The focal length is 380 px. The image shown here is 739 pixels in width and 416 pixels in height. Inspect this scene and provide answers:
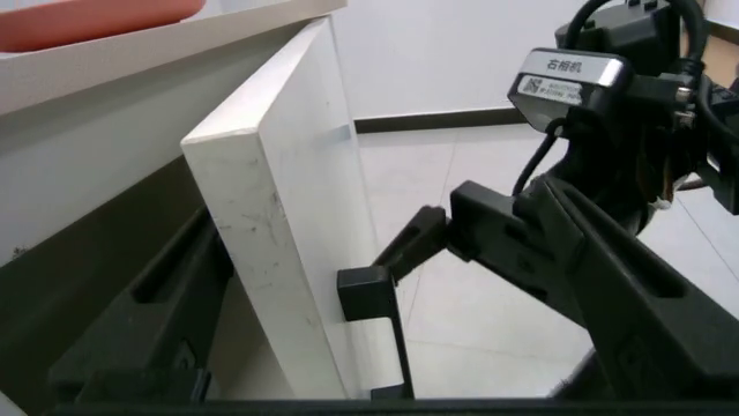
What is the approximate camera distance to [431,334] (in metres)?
0.943

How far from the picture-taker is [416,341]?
92.8cm

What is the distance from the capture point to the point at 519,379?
31.65 inches

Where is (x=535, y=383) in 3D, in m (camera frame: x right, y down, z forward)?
(0.358, 0.363, 0.788)

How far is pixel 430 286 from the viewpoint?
102.4cm

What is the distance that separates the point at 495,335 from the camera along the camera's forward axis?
0.918 meters

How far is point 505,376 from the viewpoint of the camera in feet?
2.719

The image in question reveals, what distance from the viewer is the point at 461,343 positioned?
0.911 m

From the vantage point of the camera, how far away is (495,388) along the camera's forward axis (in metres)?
0.807

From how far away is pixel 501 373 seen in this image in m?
0.836
